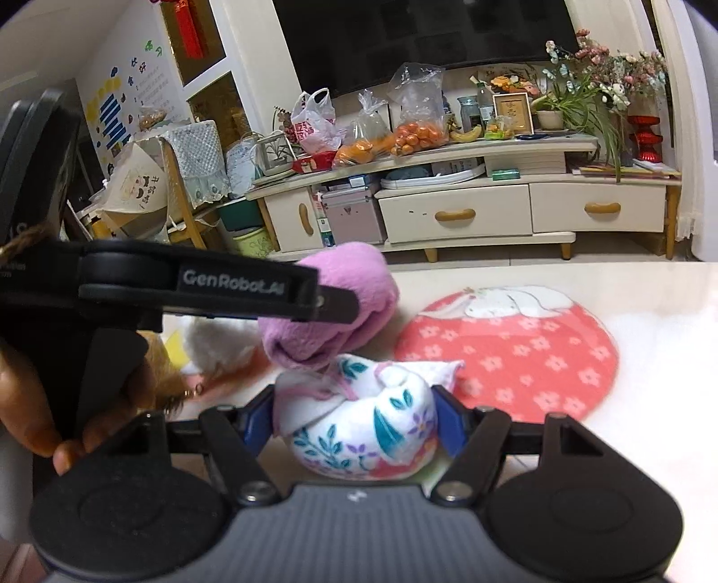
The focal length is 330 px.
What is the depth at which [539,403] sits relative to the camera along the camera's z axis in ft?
0.463

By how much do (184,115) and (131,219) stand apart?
71.4 centimetres

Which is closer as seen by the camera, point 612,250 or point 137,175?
point 612,250

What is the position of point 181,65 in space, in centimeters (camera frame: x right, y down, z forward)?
(-98.0, -137.1, 125.9)

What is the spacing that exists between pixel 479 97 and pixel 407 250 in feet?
2.146

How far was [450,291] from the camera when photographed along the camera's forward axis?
0.246 meters

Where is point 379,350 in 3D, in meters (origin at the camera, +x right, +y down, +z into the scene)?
(0.013, 0.023, 0.211)

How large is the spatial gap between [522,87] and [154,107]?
1.990 metres

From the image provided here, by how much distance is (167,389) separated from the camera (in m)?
0.211

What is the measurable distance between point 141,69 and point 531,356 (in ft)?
8.060

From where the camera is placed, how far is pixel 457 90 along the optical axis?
100.2 cm

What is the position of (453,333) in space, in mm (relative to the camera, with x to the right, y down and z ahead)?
(58, 12, 204)

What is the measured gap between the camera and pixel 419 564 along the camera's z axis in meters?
0.040

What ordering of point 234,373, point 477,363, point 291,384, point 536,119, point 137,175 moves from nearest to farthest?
point 291,384, point 477,363, point 234,373, point 536,119, point 137,175

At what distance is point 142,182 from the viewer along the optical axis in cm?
114.6

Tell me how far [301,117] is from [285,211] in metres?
0.389

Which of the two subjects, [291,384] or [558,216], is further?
[558,216]

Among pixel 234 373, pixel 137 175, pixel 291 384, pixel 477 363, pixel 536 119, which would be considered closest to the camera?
pixel 291 384

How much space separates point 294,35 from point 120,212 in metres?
1.076

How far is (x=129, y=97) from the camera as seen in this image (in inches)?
58.63

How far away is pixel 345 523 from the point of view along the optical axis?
0.048 metres

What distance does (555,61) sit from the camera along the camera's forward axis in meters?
0.756
